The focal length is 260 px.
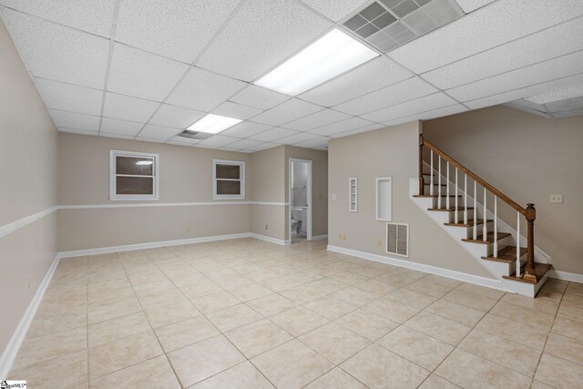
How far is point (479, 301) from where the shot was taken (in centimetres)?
315

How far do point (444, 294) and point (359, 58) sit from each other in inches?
121

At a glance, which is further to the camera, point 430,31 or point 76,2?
point 430,31

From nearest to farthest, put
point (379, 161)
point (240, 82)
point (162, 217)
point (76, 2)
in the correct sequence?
point (76, 2)
point (240, 82)
point (379, 161)
point (162, 217)

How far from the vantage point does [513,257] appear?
3.72 m

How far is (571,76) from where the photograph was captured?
2695mm

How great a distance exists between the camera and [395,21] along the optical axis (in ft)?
6.27

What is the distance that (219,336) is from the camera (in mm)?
2400

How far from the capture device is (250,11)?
1797 millimetres

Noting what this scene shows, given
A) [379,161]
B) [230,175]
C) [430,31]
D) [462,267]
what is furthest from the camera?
[230,175]

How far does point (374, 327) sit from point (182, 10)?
123 inches

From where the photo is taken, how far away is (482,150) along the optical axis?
15.7 ft

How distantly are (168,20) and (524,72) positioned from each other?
10.9ft

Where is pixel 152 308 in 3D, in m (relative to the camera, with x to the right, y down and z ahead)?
(-1.61, 1.32, 2.99)

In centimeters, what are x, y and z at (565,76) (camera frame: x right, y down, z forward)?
(285, -122, 270)

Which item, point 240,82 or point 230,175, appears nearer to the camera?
point 240,82

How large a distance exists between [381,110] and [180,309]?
377cm

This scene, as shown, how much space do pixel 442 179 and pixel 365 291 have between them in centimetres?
305

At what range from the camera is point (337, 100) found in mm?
3453

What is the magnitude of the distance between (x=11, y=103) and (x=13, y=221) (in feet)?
3.24

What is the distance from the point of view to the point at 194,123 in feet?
15.3

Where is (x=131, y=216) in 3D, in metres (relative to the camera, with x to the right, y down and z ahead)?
(-3.70, 0.51, 5.99)

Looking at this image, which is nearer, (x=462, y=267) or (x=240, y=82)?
(x=240, y=82)
